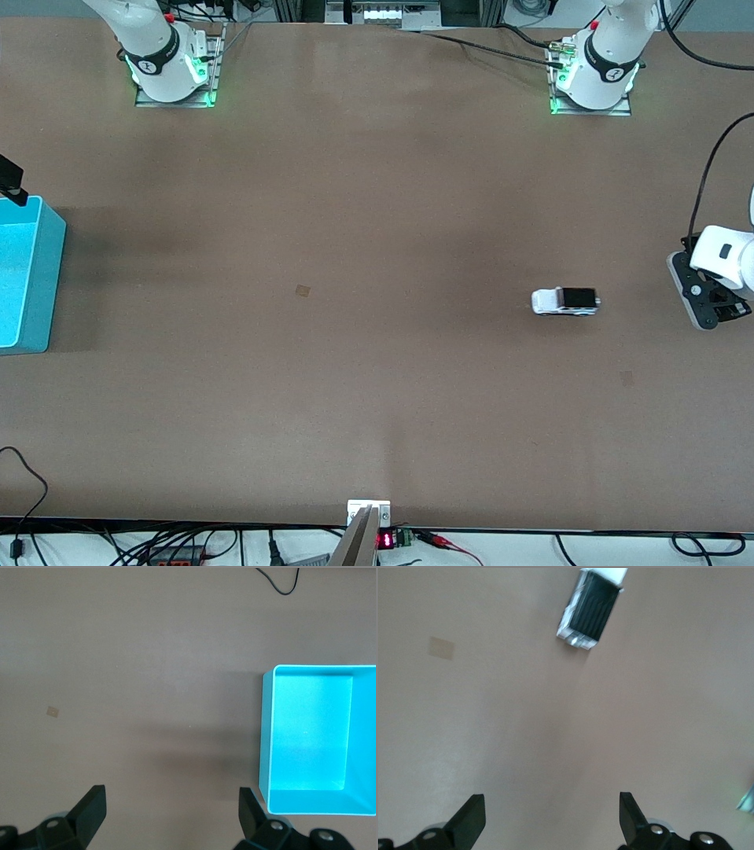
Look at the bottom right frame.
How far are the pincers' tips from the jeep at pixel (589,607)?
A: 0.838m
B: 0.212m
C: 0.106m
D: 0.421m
B
